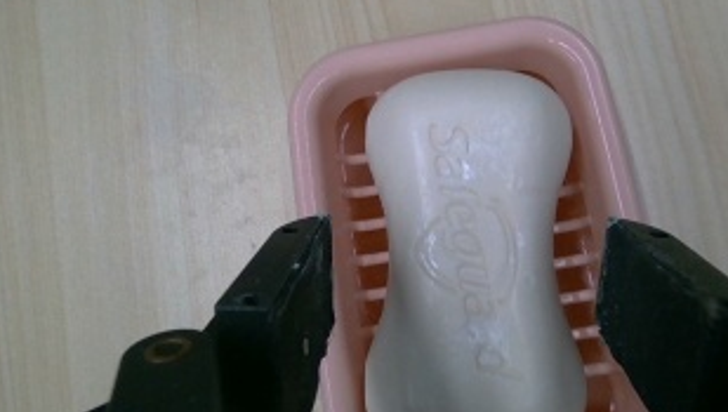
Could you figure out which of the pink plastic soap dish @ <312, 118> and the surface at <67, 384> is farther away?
surface at <67, 384>

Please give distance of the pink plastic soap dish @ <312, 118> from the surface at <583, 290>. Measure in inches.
3.4

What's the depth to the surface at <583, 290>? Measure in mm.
136

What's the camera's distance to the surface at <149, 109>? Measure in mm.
184

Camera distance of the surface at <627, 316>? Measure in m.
0.083

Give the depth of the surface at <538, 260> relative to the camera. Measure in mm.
110

